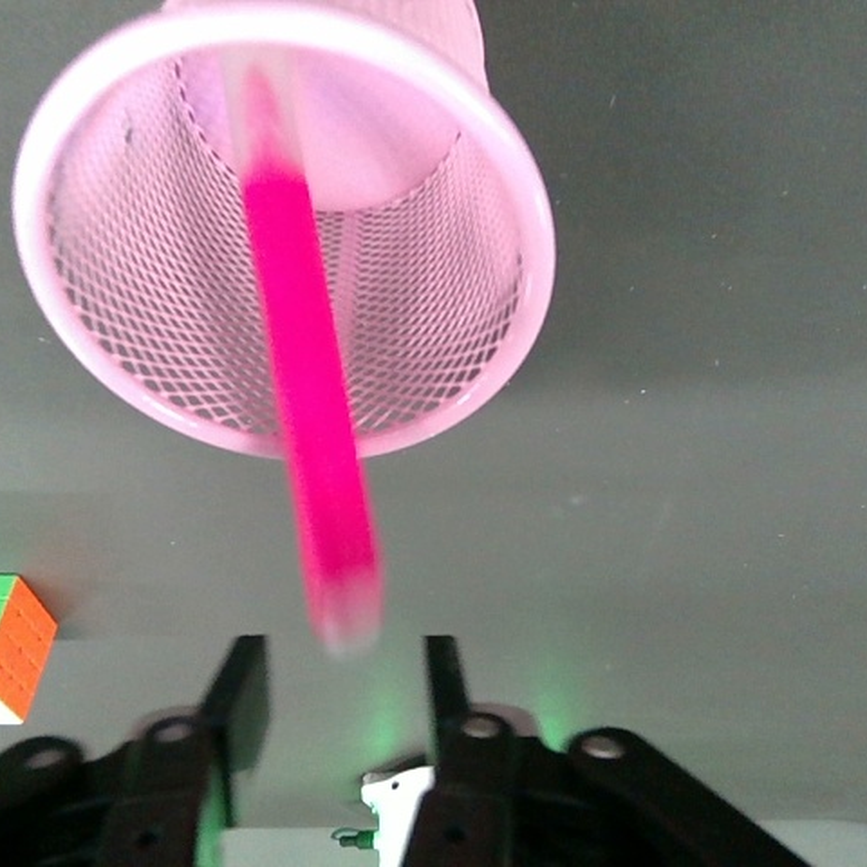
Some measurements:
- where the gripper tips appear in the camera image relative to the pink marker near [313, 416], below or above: below
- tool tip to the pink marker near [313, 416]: 0.087 metres
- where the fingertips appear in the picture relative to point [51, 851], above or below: above
